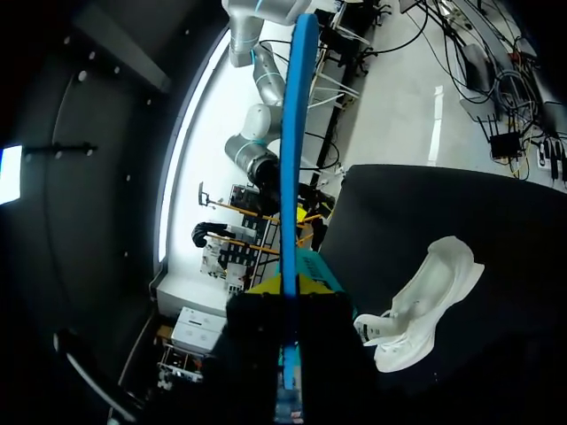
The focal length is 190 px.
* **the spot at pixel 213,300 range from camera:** 325.9 cm
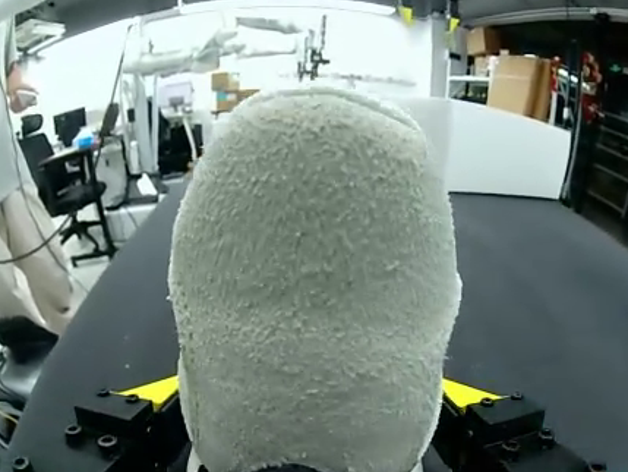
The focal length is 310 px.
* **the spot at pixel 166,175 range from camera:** 225.8 cm
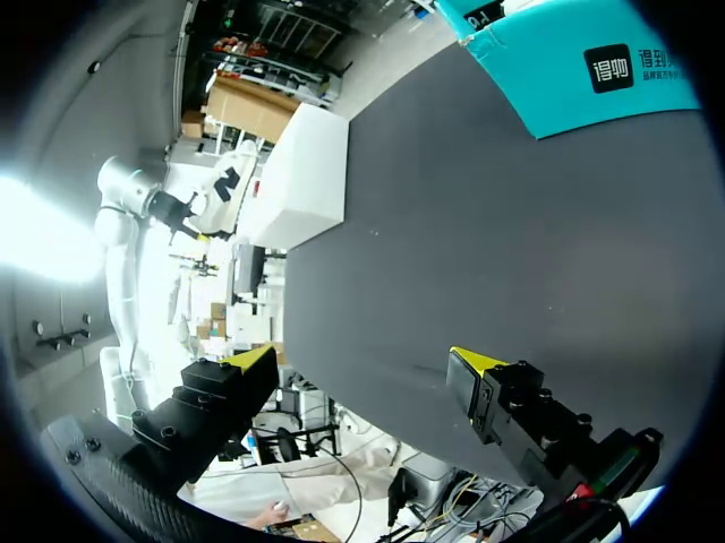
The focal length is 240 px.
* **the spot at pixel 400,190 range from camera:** 38.1 cm
